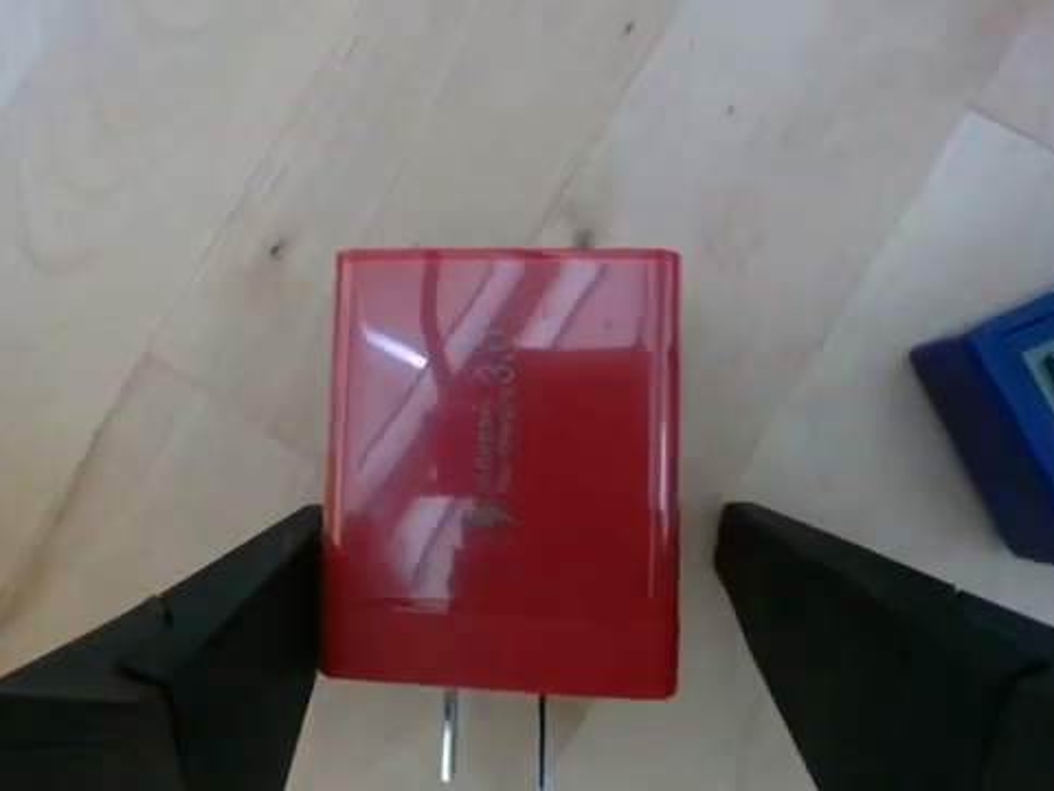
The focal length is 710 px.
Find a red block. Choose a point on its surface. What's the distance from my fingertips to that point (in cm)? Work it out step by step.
Where the fingertips would meet: at (526, 528), depth ≈ 11.0 cm
Red block: at (499, 471), depth ≈ 8.5 cm
Forward = object depth - fingertip depth = 8.5 - 11.0 = -2.5 cm
Right of the fingertips ≈ -0.5 cm
Down from the fingertips ≈ -1.1 cm
Distance = √(forward² + right² + down²) = √((-2.5)² + (-0.5)² + (-1.1)²) = 2.8 cm
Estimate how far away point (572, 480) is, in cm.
8.4
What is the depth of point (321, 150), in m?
0.11
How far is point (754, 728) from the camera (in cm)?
10.2
